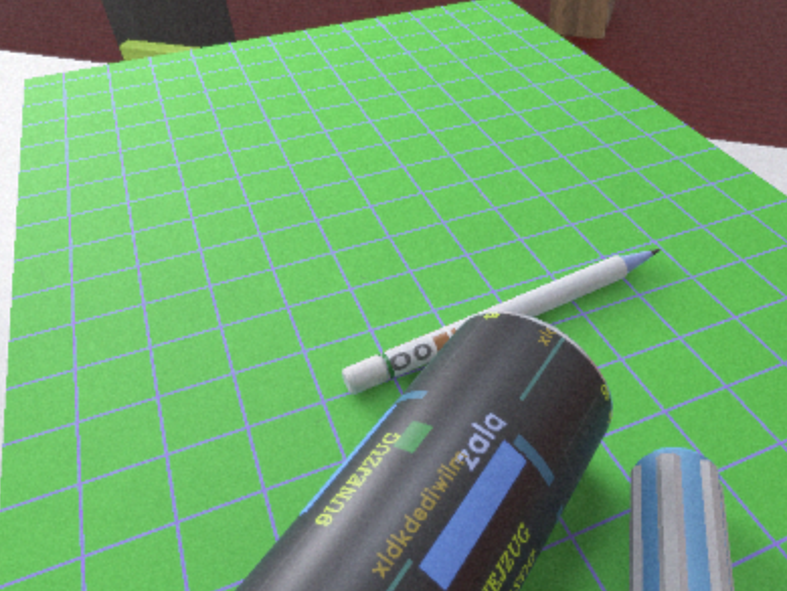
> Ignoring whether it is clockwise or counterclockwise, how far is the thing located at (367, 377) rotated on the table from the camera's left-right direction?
26 degrees.
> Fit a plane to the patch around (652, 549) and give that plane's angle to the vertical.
36 degrees.
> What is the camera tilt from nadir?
48 degrees.
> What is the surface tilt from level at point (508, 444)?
28 degrees.
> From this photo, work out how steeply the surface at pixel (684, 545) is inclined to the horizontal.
8 degrees.
